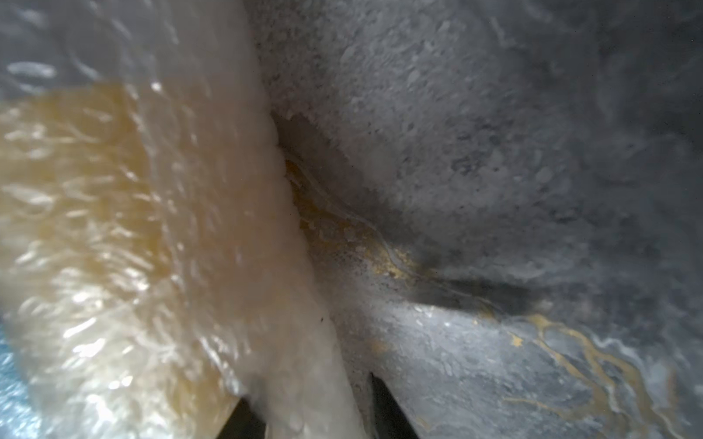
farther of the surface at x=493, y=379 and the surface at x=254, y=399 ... the surface at x=493, y=379
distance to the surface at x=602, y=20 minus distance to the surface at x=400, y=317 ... -43 mm
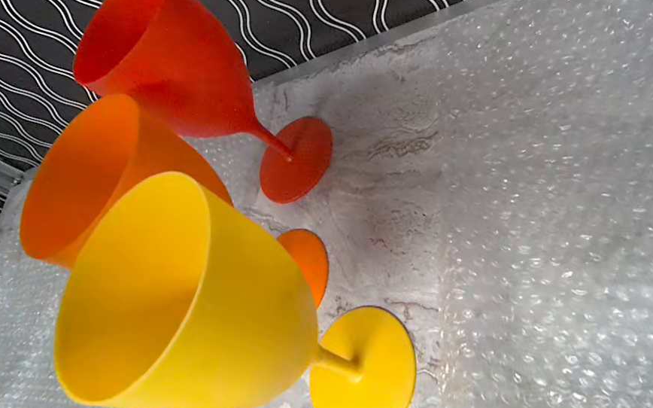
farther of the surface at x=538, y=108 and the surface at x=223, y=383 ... the surface at x=538, y=108
